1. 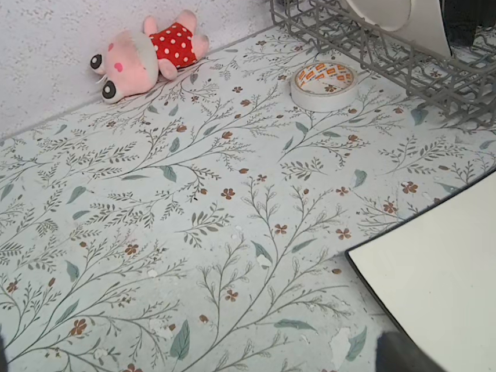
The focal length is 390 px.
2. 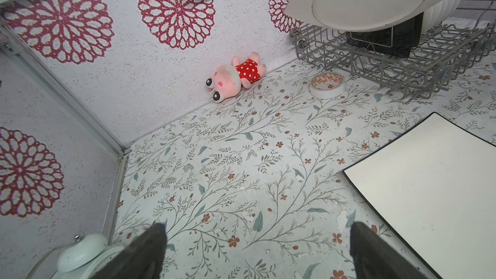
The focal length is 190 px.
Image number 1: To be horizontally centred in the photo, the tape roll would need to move left.
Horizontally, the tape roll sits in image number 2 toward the right.
